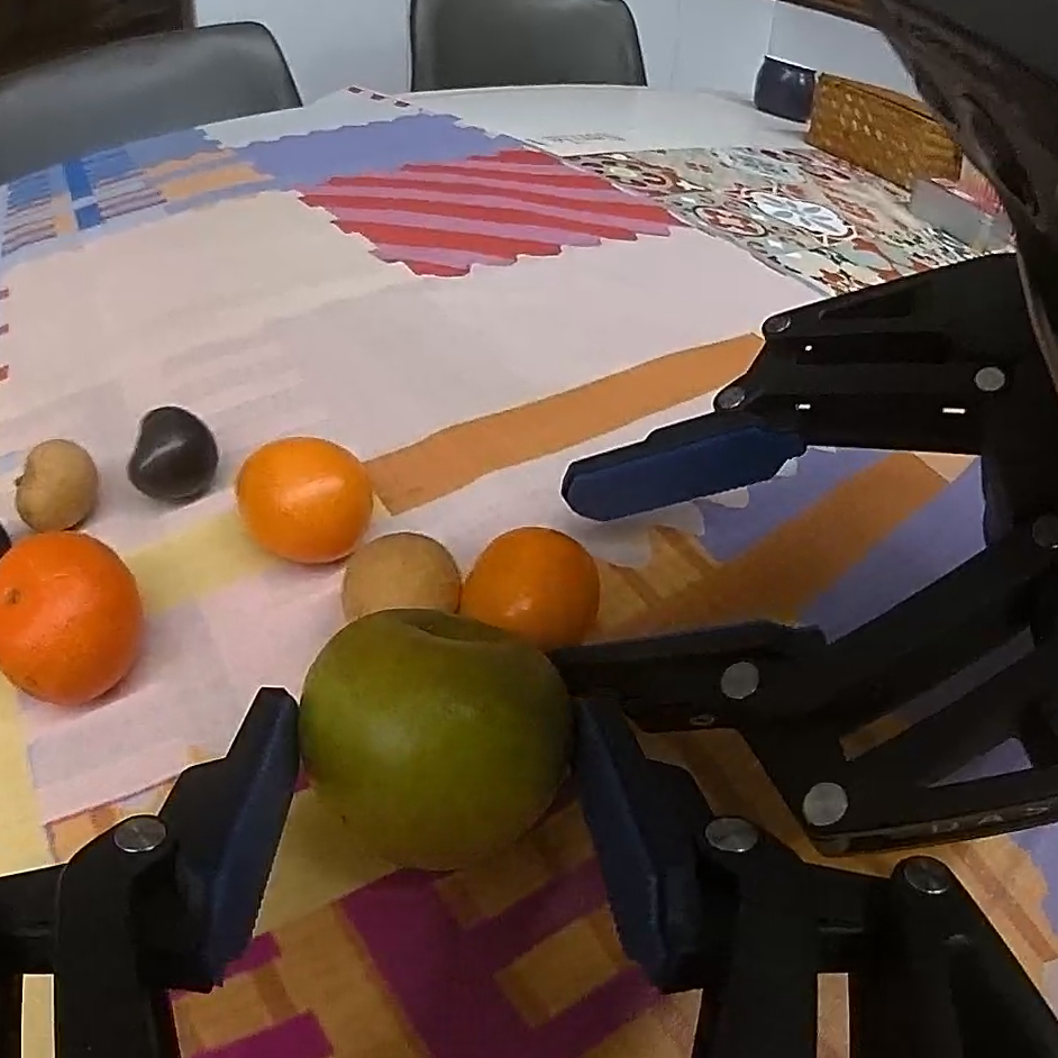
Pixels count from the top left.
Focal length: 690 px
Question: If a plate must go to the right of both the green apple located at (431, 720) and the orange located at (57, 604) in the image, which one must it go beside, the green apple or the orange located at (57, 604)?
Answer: The green apple

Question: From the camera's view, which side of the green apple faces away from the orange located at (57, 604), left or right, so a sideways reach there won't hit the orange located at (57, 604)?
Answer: Right

